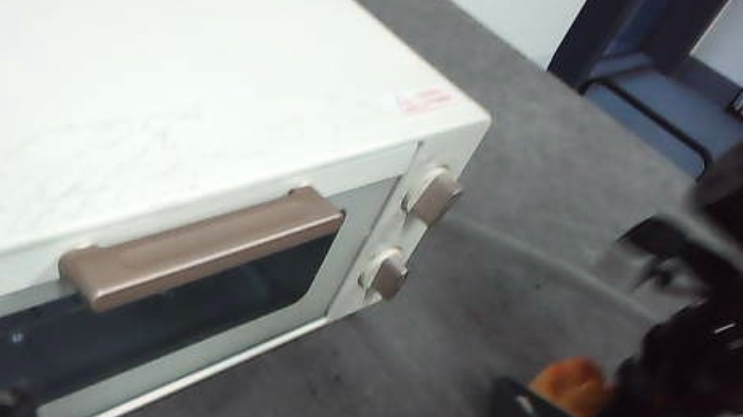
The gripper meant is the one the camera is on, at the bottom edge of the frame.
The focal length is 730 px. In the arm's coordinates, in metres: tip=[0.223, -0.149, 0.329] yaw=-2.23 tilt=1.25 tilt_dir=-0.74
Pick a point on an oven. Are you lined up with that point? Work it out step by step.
Oven: at (91, 115)
Going straight down, the gripper lands: below the picture
Offset right in the picture ≈ -0.062 m
Offset up in the picture ≈ 0.212 m
Picture right, in the arm's axes = (cos(yaw), sin(yaw)) = (cos(-2.23), sin(-2.23)) = (-0.612, -0.790)
Picture up, in the arm's axes = (-sin(yaw), cos(yaw)) = (0.790, -0.612)
Move = offset right × picture right + offset up × picture up = -0.062 × (-0.612, -0.790) + 0.212 × (0.790, -0.612) = (0.205, -0.081) m
New position = tip + move = (0.223, -0.149) + (0.205, -0.081) = (0.428, -0.230) m
Distance to move = √(0.205² + (-0.081)²) = 0.220 m
Lined up (within 0.02 m)? 0.220 ≥ 0.02, so no
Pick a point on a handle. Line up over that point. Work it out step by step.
Handle: at (203, 247)
Going straight down, the gripper lands: below the picture
Offset right in the picture ≈ -0.003 m
Offset up in the picture ≈ 0.159 m
Picture right, in the arm's axes = (cos(yaw), sin(yaw)) = (cos(-2.23), sin(-2.23)) = (-0.612, -0.790)
Picture up, in the arm's axes = (-sin(yaw), cos(yaw)) = (0.790, -0.612)
Move = offset right × picture right + offset up × picture up = -0.003 × (-0.612, -0.790) + 0.159 × (0.790, -0.612) = (0.127, -0.095) m
New position = tip + move = (0.223, -0.149) + (0.127, -0.095) = (0.350, -0.244) m
Distance to move = √(0.127² + (-0.095)²) = 0.159 m
Already lined up (within 0.02 m)? 0.159 ≥ 0.02, so no
